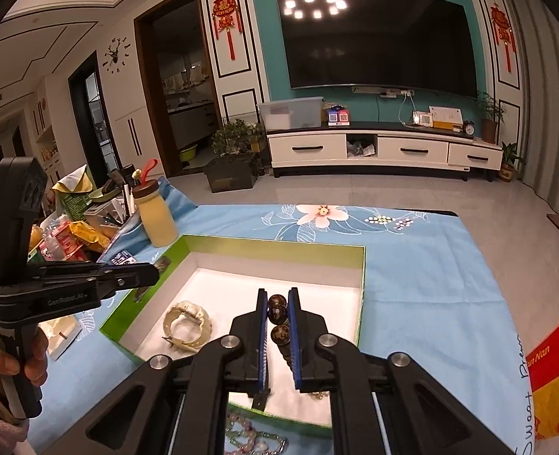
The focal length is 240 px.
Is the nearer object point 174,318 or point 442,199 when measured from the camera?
point 174,318

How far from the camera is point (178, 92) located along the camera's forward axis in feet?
10.901

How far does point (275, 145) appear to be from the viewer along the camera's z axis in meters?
1.776

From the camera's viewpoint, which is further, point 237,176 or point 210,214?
point 237,176

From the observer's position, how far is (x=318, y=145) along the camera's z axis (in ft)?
5.578

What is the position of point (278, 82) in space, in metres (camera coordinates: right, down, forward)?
(-0.012, -1.257, 1.762)

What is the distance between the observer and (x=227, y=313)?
302mm

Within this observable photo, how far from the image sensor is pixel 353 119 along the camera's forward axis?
181.3cm

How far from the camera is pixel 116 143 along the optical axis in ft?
8.056

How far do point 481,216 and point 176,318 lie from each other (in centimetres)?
169.0

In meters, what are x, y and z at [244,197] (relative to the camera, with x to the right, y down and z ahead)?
(-0.263, -0.227, 1.737)

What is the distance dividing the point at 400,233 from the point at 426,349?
0.236 meters

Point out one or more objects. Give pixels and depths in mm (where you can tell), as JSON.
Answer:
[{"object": "white floor", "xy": [221, 277], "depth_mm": 364}, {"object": "pale cream bracelet", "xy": [187, 325]}, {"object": "dark bead bracelet", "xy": [278, 318]}, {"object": "brown lid", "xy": [146, 189], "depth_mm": 417}]

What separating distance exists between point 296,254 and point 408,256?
0.191m

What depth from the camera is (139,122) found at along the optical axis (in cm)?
222.3

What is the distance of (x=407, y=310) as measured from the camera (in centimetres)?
25.8

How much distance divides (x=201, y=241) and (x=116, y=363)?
234mm

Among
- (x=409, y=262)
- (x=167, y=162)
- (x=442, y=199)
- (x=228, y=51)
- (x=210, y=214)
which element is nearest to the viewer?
(x=409, y=262)
